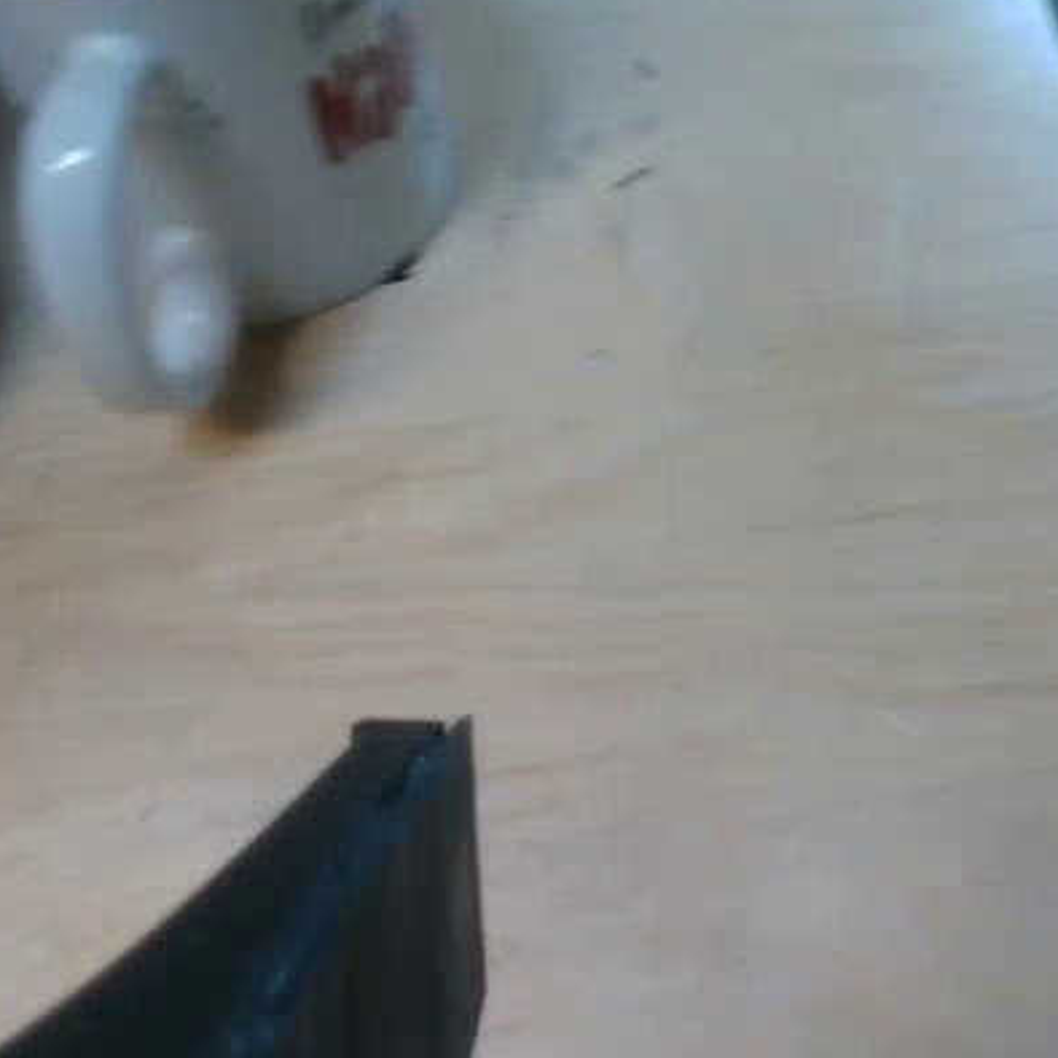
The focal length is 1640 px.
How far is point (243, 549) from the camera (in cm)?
32.7
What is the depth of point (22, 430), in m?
0.345
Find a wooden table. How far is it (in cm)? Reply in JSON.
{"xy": [777, 519], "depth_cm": 32.8}
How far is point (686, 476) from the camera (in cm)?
33.5
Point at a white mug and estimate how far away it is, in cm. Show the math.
Pixel: (197, 52)
Opposite edges: (22, 108), (414, 17)
Apparent span = √((414 − 22)² + (108 − 17)²) = 402 px
Actual span ≈ 7.7 cm
Depth = focal length × actual span / apparent span = 1640 × 7.7 / 402 = 31.4 cm
